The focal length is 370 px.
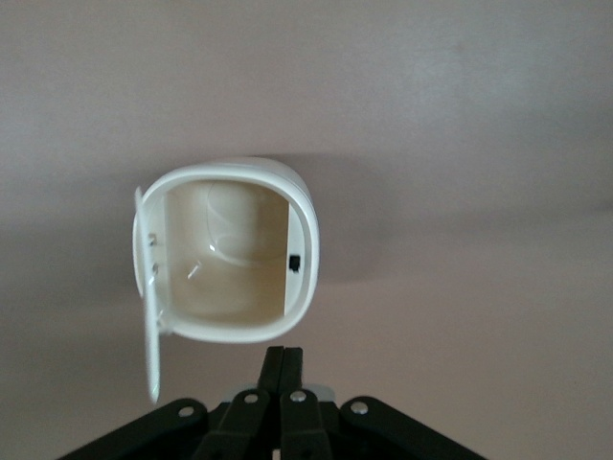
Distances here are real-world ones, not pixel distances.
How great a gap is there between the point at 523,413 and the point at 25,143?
25.48 inches

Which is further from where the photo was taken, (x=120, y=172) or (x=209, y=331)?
(x=120, y=172)

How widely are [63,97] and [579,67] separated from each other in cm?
50.0

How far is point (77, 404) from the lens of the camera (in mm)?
459

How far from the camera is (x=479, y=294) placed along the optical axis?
41.3 centimetres

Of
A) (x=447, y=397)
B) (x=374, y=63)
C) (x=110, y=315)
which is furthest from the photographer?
(x=447, y=397)

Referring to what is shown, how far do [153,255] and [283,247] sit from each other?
0.154m

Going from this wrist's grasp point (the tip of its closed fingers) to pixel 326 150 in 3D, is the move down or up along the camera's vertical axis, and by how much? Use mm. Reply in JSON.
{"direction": "up", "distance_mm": 133}

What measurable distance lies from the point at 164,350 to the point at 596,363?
1.691 ft

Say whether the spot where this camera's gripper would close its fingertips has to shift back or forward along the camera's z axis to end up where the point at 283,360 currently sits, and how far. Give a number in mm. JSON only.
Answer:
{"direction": "back", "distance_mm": 19}

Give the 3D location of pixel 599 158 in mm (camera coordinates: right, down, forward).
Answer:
(292, -73, 371)

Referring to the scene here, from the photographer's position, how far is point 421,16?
33.7 centimetres

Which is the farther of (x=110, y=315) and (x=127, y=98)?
(x=110, y=315)

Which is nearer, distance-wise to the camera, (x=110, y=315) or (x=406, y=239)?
(x=406, y=239)

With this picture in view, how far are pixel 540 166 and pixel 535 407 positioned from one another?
30.1 cm

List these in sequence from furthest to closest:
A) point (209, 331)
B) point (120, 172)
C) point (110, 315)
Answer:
point (110, 315)
point (120, 172)
point (209, 331)

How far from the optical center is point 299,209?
249mm

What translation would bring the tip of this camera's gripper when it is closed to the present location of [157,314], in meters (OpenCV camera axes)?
(-0.101, 0.008, 0.112)

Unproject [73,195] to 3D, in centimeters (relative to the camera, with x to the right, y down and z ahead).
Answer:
(-25.1, -3.7, 38.6)

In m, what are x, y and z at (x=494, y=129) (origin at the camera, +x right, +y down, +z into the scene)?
(0.183, -0.100, 0.364)

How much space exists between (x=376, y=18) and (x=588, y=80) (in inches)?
8.36

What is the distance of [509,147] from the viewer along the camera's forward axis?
1.208ft

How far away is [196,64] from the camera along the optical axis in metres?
0.350

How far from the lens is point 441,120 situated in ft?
1.187

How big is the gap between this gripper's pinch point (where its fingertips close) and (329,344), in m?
0.290

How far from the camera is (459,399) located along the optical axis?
452 mm

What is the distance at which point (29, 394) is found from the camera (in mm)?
455
